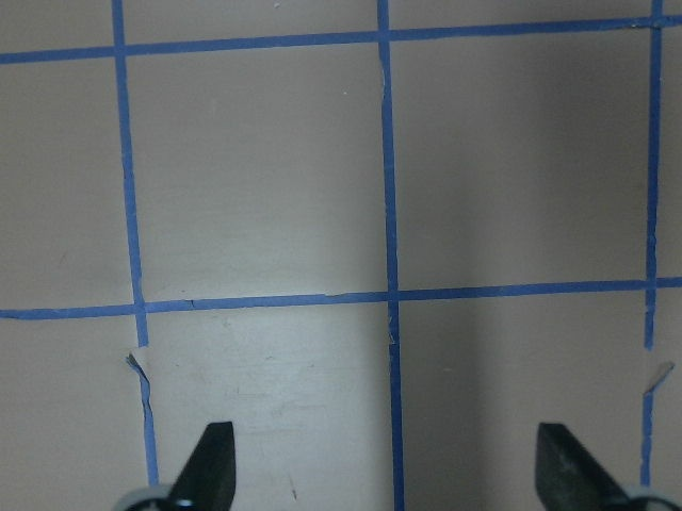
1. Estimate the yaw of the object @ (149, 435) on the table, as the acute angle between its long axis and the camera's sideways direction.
~83 deg
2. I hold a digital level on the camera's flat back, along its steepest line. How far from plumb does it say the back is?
~83 deg
